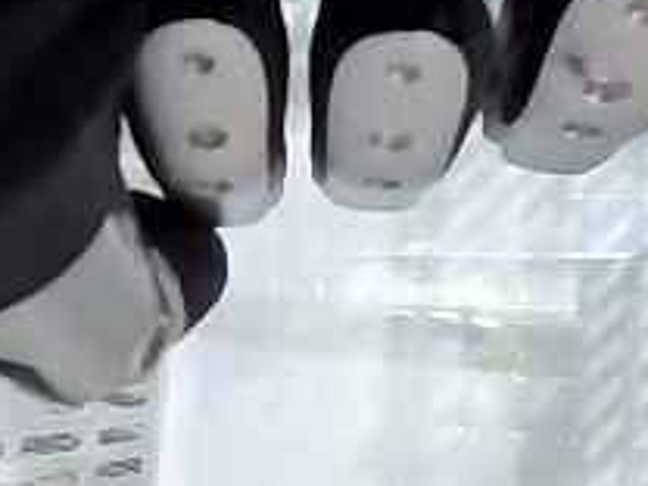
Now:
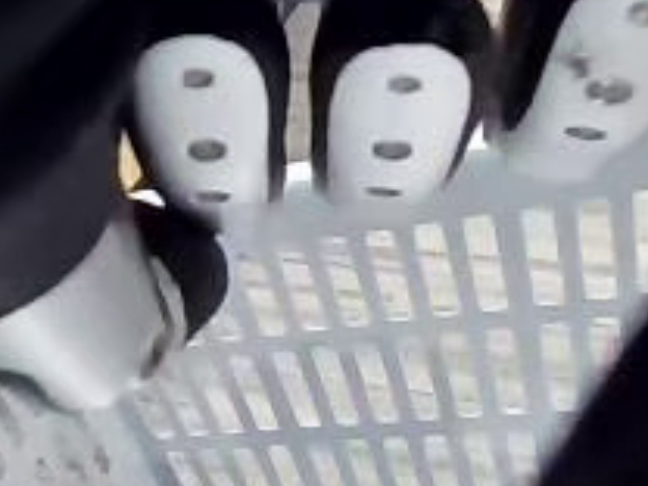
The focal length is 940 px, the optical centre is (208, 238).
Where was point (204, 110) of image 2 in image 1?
moved
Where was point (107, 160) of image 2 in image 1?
on the gripper
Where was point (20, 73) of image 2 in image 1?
on the gripper
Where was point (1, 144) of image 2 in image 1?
on the gripper
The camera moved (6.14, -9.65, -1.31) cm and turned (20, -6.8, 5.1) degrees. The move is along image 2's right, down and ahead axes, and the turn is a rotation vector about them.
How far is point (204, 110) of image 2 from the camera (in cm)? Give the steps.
In image 1: it moved, so can't triangulate
Depth by eye ≈ 9.1 cm
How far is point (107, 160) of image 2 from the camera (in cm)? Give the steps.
In image 1: it moves with the camera, so can't triangulate
Depth by eye ≈ 7.9 cm
